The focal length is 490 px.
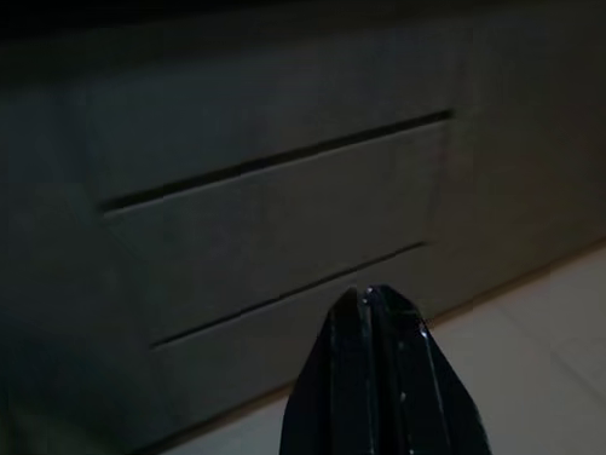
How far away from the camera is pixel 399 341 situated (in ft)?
0.264

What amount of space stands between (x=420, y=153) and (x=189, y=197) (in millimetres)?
341

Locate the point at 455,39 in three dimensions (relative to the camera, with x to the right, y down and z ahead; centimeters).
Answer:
(19.3, -23.8, 61.9)

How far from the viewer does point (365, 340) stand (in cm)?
8.3

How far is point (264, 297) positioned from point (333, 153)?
0.252 metres

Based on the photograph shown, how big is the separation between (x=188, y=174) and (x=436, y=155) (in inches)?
14.83

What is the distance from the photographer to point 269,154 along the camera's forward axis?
595 millimetres

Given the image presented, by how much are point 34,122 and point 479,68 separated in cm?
54.4

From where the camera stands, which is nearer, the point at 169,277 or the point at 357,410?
the point at 357,410

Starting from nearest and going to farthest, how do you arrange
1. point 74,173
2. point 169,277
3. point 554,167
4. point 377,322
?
1. point 377,322
2. point 74,173
3. point 169,277
4. point 554,167

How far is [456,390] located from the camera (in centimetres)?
7.4

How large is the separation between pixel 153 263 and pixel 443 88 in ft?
1.451

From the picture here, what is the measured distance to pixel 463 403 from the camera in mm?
72

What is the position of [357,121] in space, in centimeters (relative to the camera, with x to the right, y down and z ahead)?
(7.0, -13.5, 62.8)

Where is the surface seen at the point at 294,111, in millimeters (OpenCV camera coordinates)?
(-9, -134, 575)

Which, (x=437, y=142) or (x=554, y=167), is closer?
(x=437, y=142)

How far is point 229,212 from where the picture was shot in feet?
2.036

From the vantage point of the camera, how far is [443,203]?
32.23 inches

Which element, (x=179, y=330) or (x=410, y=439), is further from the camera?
(x=179, y=330)

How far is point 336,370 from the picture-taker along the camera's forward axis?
0.254 feet

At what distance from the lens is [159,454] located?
0.891 m

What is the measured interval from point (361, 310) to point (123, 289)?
583 mm

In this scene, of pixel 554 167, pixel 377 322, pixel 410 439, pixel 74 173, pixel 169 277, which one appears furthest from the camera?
pixel 554 167
